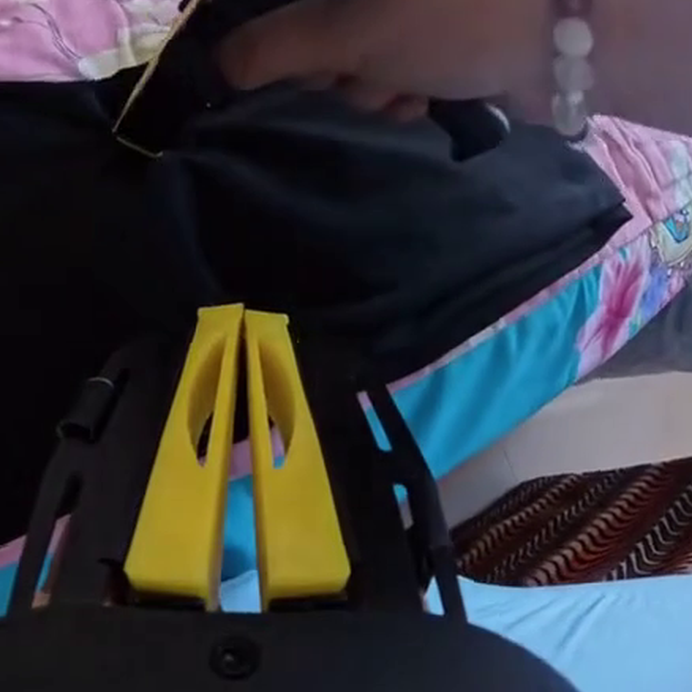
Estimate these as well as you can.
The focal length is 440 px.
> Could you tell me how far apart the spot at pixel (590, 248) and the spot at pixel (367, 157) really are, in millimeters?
about 186 millimeters
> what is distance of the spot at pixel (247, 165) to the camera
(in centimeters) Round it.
about 22 centimeters
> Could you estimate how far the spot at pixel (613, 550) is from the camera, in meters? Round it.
about 0.48 meters
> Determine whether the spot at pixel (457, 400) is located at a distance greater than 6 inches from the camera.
yes
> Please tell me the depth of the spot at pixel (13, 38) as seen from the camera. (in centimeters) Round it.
about 20 centimeters
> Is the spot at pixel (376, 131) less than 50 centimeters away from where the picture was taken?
yes
